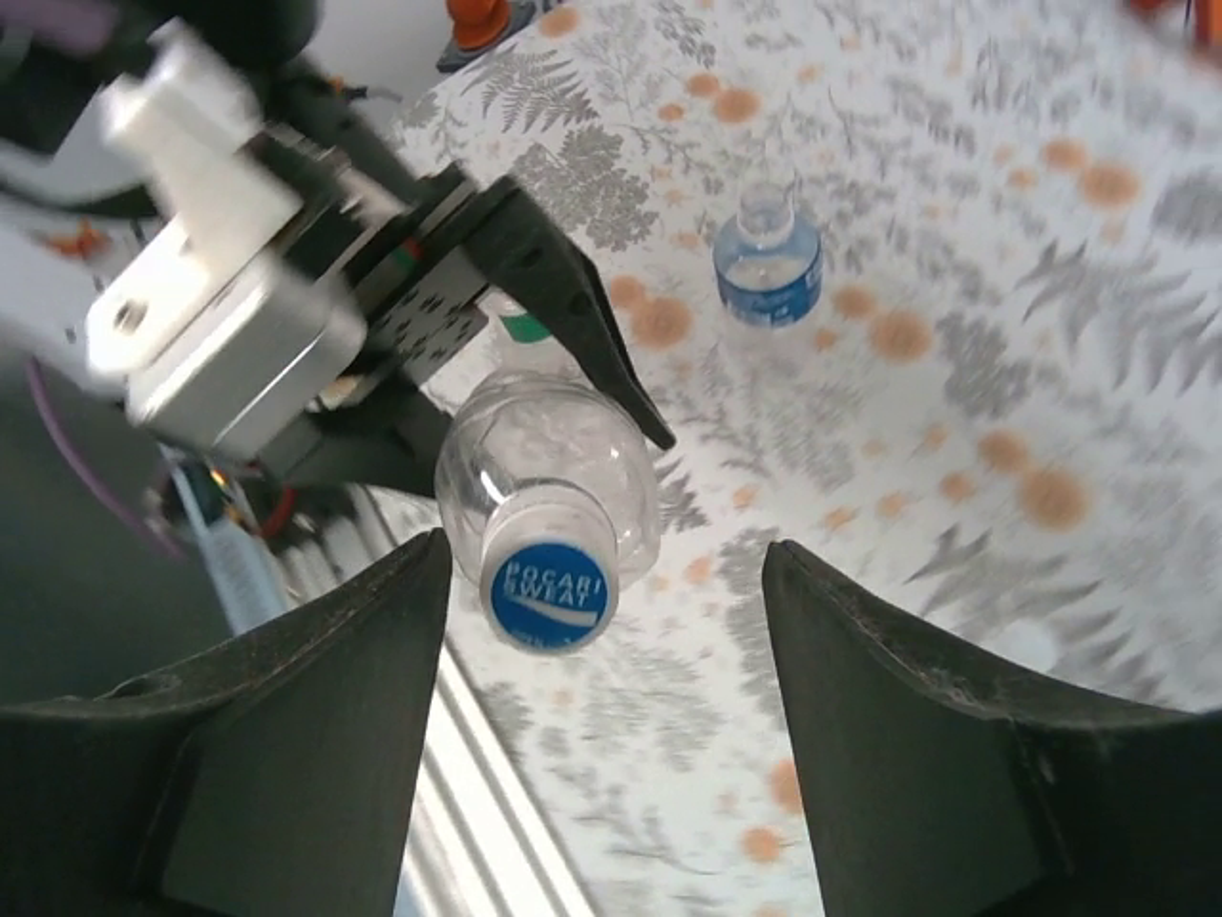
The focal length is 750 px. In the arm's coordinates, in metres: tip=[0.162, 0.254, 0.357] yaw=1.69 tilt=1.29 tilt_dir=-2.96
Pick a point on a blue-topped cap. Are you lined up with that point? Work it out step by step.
Blue-topped cap: pixel (550, 587)
Spot straight below the gripper: (613, 562)
Gap right in the picture ≈ -0.013 m
Gap up in the picture ≈ -0.005 m
Picture right, in the arm's axes = (cos(yaw), sin(yaw)) = (cos(1.69), sin(1.69)) = (-0.119, 0.993)
Picture up, in the arm's axes = (-sin(yaw), cos(yaw)) = (-0.993, -0.119)
Move = gap right × picture right + gap up × picture up = -0.013 × (-0.119, 0.993) + (-0.005) × (-0.993, -0.119) = (0.007, -0.012) m
Target = tip + move = (0.162, 0.254) + (0.007, -0.012) = (0.169, 0.242) m
Length of the move = √(0.007² + (-0.012)²) = 0.014 m
Lined up (within 0.02 m)? 0.014 < 0.02, so yes
